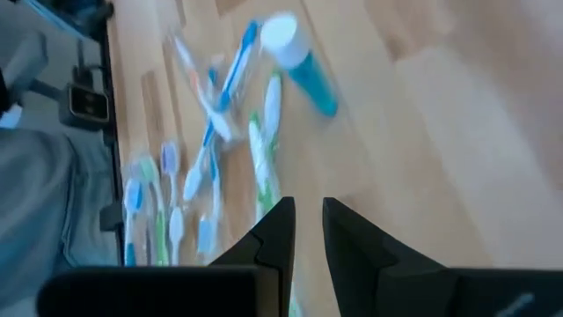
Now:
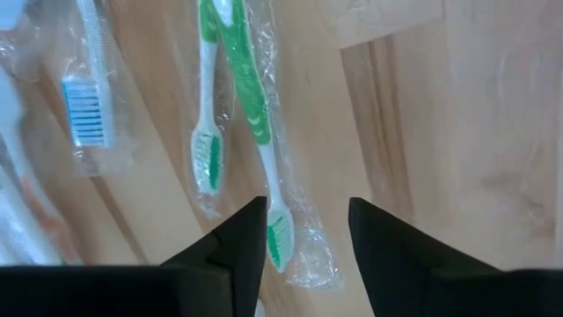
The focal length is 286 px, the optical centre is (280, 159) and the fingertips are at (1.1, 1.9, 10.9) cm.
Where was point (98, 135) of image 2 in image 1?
[207, 247]
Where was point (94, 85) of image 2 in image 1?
[211, 223]
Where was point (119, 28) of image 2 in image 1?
[226, 198]
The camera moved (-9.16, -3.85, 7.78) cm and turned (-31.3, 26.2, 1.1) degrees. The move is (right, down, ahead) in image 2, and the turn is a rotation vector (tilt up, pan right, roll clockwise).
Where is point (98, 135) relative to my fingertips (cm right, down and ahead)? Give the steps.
Same point in image 1: (207, 247)
Lens distortion: small
Without the rotation = (207, 247) rotated by (31.3, -26.2, -1.1) degrees = (37, 89)
Disparity in x = 37 - 98 = -61 px
Pixels from centre = 37 - 280 = -243 px
Depth = (focal length * move right - pixels from centre * move ahead) / disparity = (286 * (-9.16) - (-243) * 7.78) / (-61) = (-2619.76 - (-1890.54)) / (-61) = -729.22 / (-61) = 12.0 cm
Right of the camera = (x - centre x) * depth / focal length = (98 - 280) * 12.0 / 286 = -7.6 cm
Down from the camera = (y - centre y) * depth / focal length = (135 - 159) * 12.0 / 286 = -1.0 cm
Offset = (right, down, depth) - fingertips = (-7.6, -1.0, 12.0) - (1.1, 1.9, 10.9) = (-8.7, -2.9, 1.1) cm
Would the fingertips close on that exact spot? no
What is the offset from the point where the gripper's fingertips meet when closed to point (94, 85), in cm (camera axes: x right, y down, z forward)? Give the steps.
Same point in image 1: (211, 223)
Lens distortion: small
Without the rotation = (211, 223) rotated by (31.3, -26.2, -1.1) degrees = (33, 58)
Disparity in x = 33 - 94 = -61 px
Pixels from centre = 33 - 280 = -247 px
Depth = (focal length * move right - pixels from centre * move ahead) / disparity = (286 * (-9.16) - (-247) * 7.78) / (-61) = (-2619.76 - (-1921.66)) / (-61) = -698.1 / (-61) = 11.4 cm
Right of the camera = (x - centre x) * depth / focal length = (94 - 280) * 11.4 / 286 = -7.4 cm
Down from the camera = (y - centre y) * depth / focal length = (85 - 159) * 11.4 / 286 = -2.9 cm
Offset = (right, down, depth) - fingertips = (-7.4, -2.9, 11.4) - (1.1, 1.9, 10.9) = (-8.5, -4.8, 0.5) cm
Would the fingertips close on that exact spot? no
